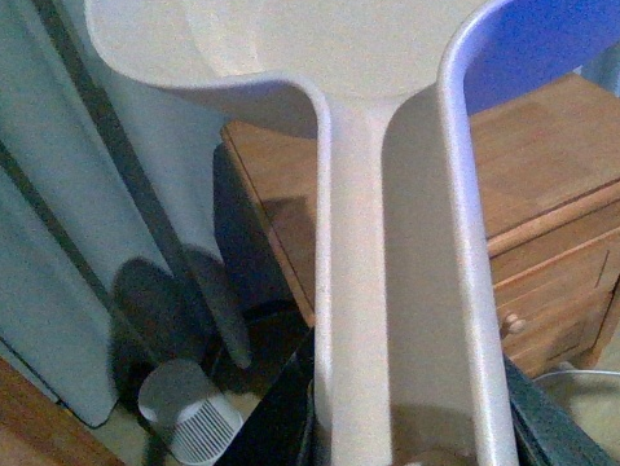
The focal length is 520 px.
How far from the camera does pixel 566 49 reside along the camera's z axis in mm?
104

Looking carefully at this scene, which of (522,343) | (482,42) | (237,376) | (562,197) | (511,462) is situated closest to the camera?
(511,462)

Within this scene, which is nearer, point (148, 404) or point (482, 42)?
point (482, 42)

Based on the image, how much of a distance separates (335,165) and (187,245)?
2.364ft

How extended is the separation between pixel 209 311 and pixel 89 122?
36.3 centimetres

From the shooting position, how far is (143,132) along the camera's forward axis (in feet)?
2.179

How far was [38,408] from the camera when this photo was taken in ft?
1.308

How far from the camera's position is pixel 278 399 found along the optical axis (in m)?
0.077

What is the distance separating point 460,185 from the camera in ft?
0.268

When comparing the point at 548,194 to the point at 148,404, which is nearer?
the point at 548,194

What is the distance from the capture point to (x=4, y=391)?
1.213 ft

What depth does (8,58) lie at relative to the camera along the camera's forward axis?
58.9cm

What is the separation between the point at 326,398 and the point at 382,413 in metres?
0.011

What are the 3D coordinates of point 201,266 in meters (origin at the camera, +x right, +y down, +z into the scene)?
(-0.168, 0.051, 0.820)

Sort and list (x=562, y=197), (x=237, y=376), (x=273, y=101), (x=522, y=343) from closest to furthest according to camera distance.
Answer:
(x=273, y=101), (x=562, y=197), (x=522, y=343), (x=237, y=376)

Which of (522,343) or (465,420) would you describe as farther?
(522,343)

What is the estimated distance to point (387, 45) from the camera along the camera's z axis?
7.24 inches

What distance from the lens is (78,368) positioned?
88.3cm

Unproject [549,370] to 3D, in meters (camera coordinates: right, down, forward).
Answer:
(0.412, 0.238, 0.857)

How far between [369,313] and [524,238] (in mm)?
469

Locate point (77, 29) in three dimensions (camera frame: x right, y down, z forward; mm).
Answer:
(-257, -226, 590)

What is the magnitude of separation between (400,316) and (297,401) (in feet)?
0.083

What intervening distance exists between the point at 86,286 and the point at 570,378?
82.9cm
